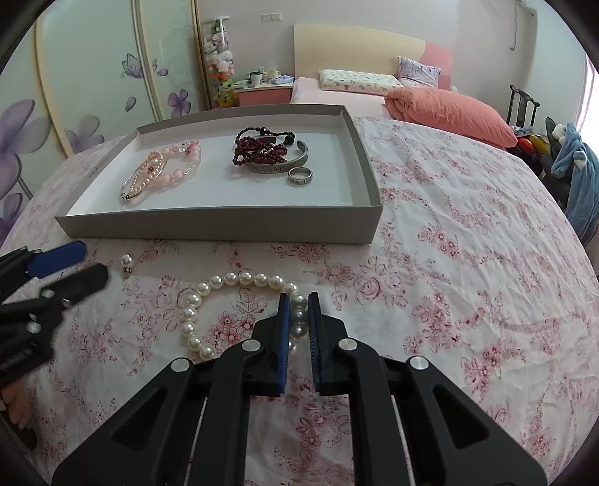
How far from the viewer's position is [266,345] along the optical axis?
7.7cm

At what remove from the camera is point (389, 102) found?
115.7cm

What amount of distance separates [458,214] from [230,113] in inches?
11.89

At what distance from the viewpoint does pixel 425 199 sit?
0.190 metres

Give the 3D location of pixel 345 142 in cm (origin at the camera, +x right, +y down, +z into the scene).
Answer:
(5.2, -11.3, 23.9)

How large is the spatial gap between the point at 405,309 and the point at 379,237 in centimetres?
5.7

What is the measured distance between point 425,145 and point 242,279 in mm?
291

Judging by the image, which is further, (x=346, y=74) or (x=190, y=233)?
(x=346, y=74)

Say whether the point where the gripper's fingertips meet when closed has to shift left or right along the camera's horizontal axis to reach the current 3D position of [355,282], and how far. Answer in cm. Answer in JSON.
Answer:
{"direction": "right", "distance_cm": 3.4}

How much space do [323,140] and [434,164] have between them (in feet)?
0.452

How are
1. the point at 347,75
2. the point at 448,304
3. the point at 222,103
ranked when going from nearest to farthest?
the point at 448,304
the point at 347,75
the point at 222,103

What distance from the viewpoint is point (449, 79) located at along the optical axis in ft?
4.648

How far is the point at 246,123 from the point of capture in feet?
0.907

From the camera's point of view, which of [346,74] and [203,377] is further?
[346,74]

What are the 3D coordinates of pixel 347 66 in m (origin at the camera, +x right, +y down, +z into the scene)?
(0.421, -1.548, 1.559)

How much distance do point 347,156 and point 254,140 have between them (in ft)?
0.322

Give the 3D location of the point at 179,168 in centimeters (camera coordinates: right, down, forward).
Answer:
(-13.6, -8.5, 22.8)

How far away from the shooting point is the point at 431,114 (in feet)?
2.660

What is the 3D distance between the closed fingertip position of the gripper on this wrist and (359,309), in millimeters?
34

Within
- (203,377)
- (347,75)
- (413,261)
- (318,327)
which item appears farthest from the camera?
(347,75)

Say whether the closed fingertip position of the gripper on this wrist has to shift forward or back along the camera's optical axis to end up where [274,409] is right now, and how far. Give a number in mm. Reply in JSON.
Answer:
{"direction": "back", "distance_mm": 37}

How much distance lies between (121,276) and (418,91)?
51.46 inches

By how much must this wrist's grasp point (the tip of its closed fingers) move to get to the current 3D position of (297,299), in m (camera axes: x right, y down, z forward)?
(-0.002, -0.004, 0.002)

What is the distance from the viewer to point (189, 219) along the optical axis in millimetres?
140

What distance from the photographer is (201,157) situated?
0.241m

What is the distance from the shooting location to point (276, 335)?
8.1cm

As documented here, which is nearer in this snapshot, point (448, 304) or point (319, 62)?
point (448, 304)
